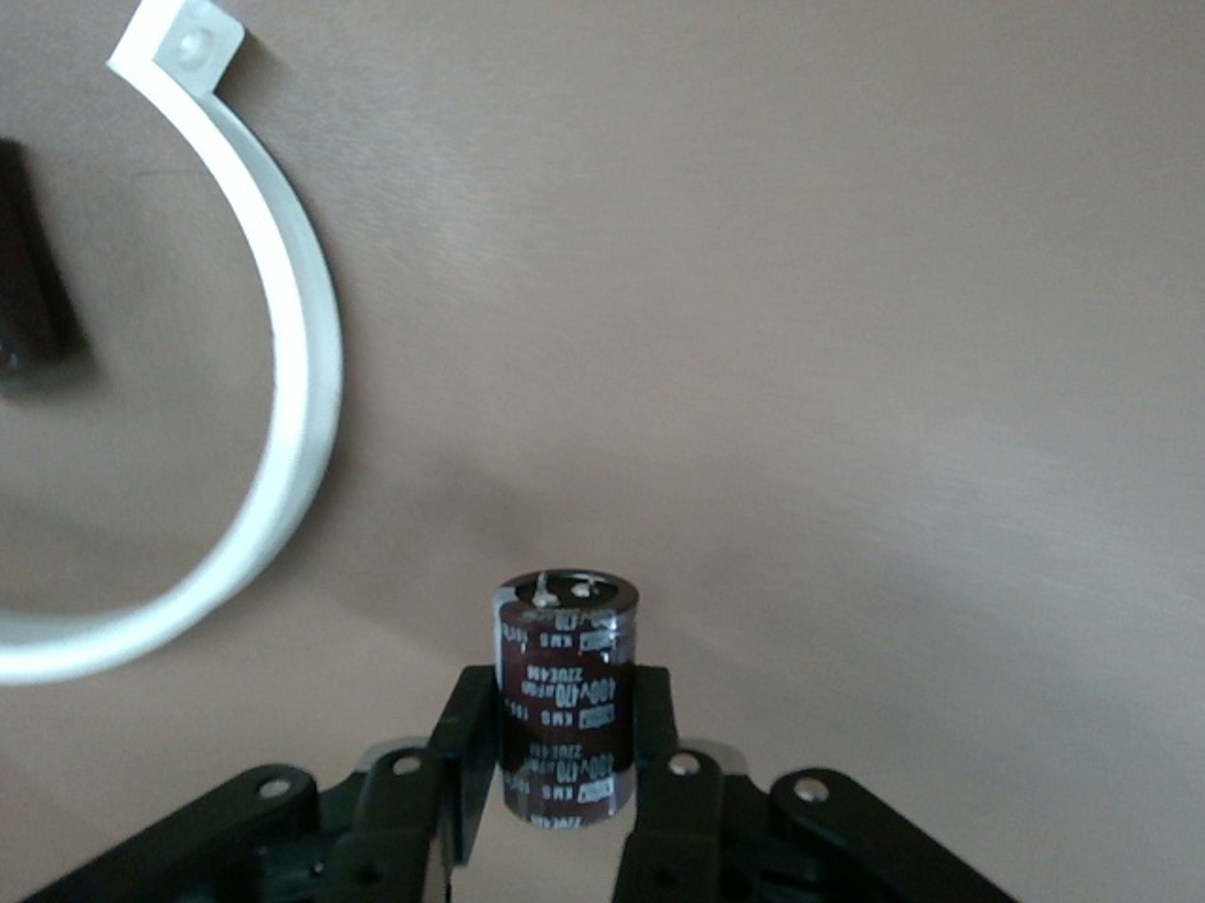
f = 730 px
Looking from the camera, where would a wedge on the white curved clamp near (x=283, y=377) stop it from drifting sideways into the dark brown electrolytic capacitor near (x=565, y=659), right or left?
right
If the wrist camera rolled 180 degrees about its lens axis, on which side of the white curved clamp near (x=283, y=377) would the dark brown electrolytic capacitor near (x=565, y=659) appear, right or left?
left
